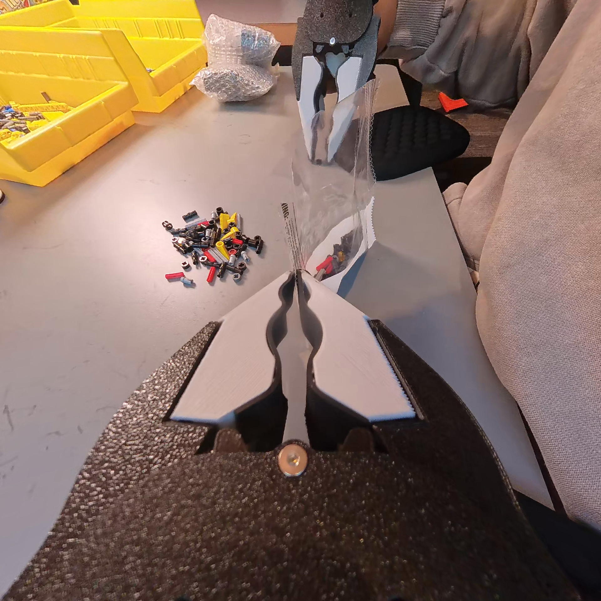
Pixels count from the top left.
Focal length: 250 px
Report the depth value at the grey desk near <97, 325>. 8.2 inches.
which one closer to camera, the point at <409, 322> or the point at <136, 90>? The point at <409, 322>.
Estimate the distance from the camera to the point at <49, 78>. 15.6 inches.
